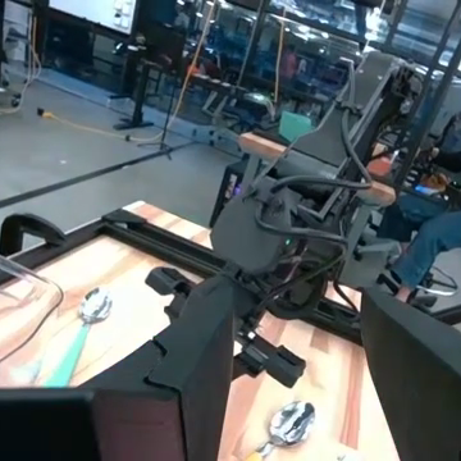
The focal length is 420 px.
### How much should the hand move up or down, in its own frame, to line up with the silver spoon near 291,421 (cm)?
Down: 30.1 cm

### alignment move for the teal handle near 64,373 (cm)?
Left: 21.7 cm, down: 23.0 cm

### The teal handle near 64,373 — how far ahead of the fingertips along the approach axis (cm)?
26.1 cm

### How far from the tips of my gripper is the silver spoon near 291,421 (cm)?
40.5 cm

